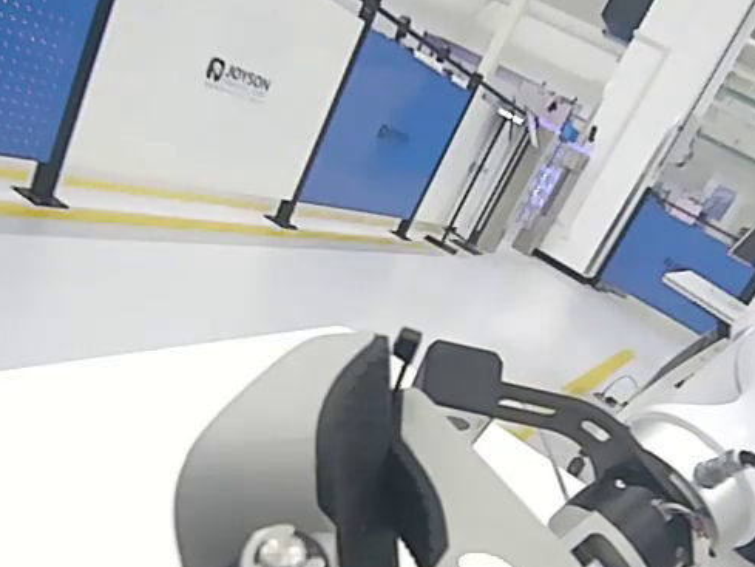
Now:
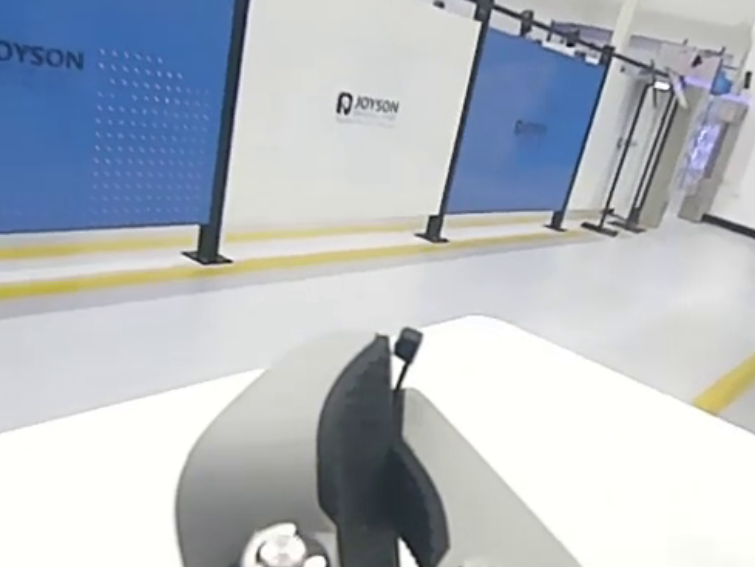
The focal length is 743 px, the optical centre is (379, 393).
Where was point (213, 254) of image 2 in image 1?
[48, 195]
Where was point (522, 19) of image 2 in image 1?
[399, 24]
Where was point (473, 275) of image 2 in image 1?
[317, 267]
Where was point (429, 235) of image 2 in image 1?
[279, 219]
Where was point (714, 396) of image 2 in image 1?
hidden
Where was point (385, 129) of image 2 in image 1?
[253, 103]
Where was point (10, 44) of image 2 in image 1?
out of view
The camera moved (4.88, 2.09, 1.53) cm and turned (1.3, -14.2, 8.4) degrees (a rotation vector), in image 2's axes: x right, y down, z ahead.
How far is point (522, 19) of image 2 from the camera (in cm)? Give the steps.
In image 1: (399, 24)
Lens distortion: small
With the camera's turn undone = (399, 24) rotated by (-1.3, 14.2, -8.4) degrees = (531, 22)
Shift in x = 531 - 522 = 9 px, too small to triangulate
Depth by eye: about 351.7 cm
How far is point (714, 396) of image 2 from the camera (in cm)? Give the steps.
In image 1: hidden, so can't triangulate
Depth by eye: about 250.0 cm
